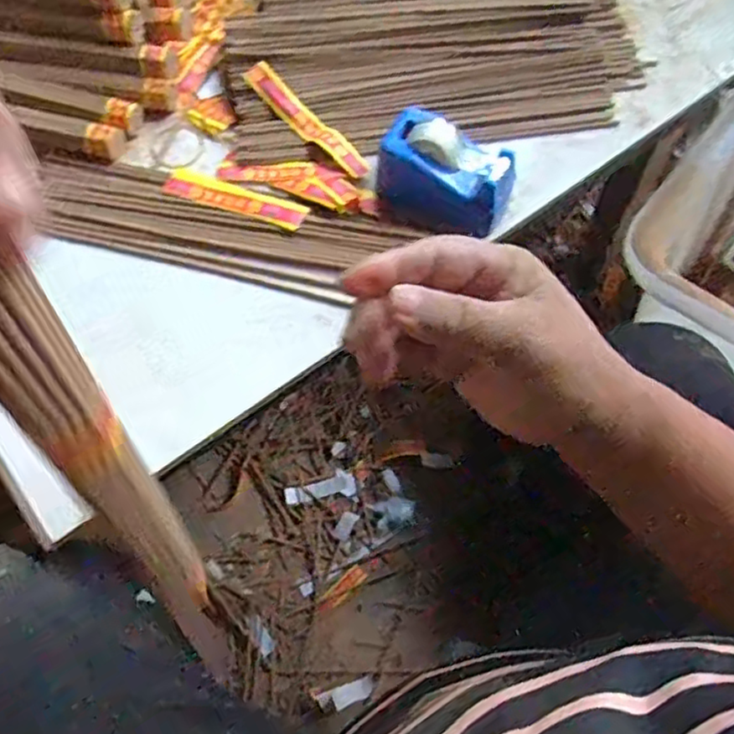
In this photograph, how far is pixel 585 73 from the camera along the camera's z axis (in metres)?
0.58

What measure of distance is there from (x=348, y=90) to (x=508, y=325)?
0.40m

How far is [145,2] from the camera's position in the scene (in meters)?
0.55

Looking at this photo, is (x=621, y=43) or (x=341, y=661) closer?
(x=621, y=43)

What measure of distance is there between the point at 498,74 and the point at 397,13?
0.356 feet

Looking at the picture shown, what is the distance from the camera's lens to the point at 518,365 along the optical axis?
0.27 metres

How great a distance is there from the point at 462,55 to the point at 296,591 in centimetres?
61.2

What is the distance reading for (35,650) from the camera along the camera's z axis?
0.37 metres

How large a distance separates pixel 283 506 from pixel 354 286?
62.9 centimetres

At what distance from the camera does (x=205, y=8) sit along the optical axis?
0.62 meters

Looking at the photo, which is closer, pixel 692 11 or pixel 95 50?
pixel 95 50

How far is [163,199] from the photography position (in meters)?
0.52

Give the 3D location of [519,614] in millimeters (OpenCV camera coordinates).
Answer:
(176, 286, 775)

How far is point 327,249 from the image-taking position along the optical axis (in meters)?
0.50

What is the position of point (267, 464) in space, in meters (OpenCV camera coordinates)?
(-0.130, 0.127, 0.876)

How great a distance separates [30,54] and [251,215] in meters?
0.23

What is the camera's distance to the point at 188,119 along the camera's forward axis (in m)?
0.56

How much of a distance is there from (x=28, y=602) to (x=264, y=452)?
1.641 ft

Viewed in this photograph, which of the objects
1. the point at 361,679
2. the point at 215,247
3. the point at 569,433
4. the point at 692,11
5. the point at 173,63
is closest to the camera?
the point at 569,433

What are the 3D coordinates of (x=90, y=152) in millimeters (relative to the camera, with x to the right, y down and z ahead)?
(-218, -169, 528)

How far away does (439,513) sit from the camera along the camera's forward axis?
82.9cm

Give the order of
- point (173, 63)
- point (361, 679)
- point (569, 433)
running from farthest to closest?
1. point (361, 679)
2. point (173, 63)
3. point (569, 433)

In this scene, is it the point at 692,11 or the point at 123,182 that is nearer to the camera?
the point at 123,182
